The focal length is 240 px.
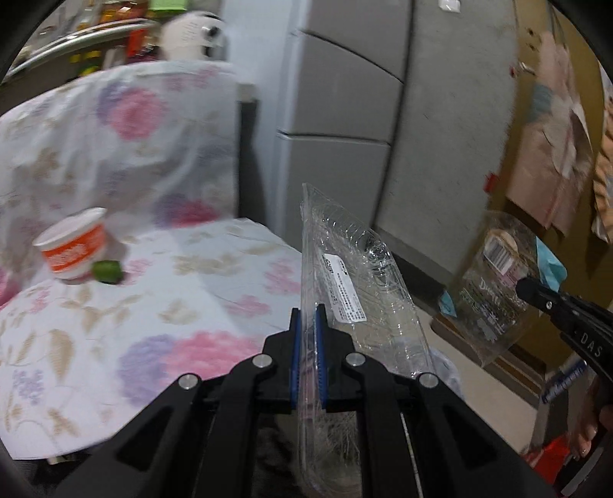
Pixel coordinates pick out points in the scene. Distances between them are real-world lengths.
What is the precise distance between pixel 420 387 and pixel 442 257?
98.8 cm

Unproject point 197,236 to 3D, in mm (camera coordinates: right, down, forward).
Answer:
(-194, -40, 389)

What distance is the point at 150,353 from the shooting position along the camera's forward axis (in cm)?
18.7

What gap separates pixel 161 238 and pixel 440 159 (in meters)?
0.94

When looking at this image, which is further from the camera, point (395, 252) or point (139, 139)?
point (395, 252)

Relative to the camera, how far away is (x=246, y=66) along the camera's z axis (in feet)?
1.66

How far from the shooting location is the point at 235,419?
0.05m

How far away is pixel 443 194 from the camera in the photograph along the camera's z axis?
795 millimetres

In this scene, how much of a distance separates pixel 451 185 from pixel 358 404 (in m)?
0.94

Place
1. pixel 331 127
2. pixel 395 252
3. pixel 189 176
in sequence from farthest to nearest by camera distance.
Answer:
pixel 395 252
pixel 331 127
pixel 189 176

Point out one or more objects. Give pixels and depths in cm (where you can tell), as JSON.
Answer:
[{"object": "floral-covered chair seat", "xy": [172, 306], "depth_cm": 24.5}, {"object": "clear plastic clamshell box", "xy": [356, 276]}]

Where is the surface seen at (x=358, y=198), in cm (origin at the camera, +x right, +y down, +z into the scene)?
(18.7, -21.7, 82.0)

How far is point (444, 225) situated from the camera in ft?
2.74

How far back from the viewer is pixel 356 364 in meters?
0.07

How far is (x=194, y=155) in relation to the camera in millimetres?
387

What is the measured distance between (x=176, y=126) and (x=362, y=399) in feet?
1.57

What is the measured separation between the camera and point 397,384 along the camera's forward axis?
6.8 cm

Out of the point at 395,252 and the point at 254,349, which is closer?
the point at 254,349
